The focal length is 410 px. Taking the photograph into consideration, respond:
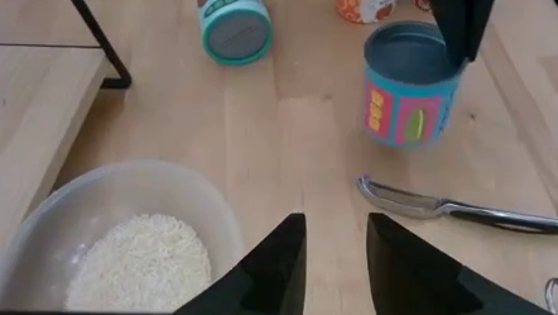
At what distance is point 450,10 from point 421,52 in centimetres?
3.4

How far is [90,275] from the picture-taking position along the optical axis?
28.5 centimetres

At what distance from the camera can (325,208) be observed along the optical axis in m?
0.302

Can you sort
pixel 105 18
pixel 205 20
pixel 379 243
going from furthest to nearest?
1. pixel 105 18
2. pixel 205 20
3. pixel 379 243

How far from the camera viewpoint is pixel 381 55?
25.5 cm

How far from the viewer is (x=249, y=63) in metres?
0.386

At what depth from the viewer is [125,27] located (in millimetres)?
436

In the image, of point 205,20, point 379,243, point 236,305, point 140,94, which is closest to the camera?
point 236,305

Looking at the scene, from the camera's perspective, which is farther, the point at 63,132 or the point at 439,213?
the point at 63,132

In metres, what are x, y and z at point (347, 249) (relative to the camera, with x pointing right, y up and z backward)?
(0.048, -0.064, -0.283)

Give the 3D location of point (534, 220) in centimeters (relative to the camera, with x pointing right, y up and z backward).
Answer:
(16.8, -4.1, -25.9)

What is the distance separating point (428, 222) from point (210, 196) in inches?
6.04

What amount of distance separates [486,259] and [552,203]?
6.8 centimetres

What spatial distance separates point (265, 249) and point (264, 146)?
25.6 cm

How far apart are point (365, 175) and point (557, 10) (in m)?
0.263

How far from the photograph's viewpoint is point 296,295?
78 mm

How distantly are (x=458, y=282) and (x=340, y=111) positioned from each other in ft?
0.938

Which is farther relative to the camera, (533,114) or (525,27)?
(525,27)

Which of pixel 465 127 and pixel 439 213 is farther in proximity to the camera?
pixel 465 127

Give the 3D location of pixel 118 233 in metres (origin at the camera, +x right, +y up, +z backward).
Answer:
(-0.115, -0.055, -0.298)

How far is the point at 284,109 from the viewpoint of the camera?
1.160 ft

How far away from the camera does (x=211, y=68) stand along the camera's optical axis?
389 mm

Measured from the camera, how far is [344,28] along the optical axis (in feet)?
1.297
